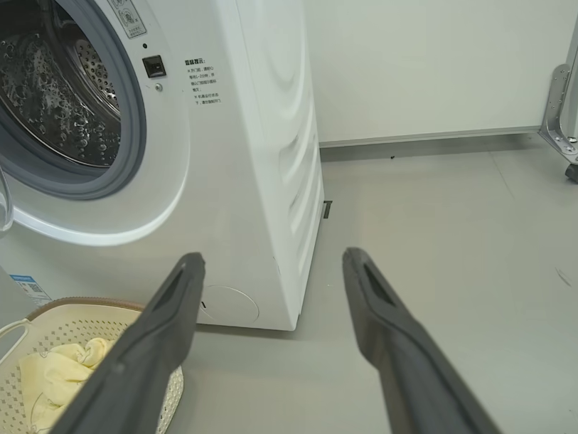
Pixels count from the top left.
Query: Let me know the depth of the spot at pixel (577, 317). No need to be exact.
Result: Its depth is about 0.56 m.
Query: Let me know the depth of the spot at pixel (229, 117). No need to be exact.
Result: Its depth is about 0.37 m.
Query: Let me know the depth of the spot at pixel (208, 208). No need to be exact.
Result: Its depth is about 0.45 m.
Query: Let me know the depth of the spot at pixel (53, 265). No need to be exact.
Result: Its depth is about 0.61 m.
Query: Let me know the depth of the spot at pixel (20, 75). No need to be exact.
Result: Its depth is about 0.50 m.
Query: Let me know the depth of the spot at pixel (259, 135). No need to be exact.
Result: Its depth is about 0.41 m.
